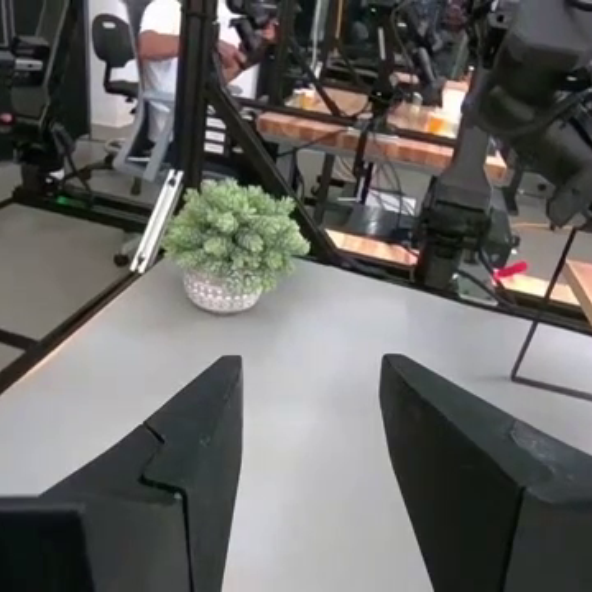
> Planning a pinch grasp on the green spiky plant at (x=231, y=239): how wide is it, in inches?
Roughly 5.8 in.
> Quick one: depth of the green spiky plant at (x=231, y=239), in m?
Estimated at 0.560 m.
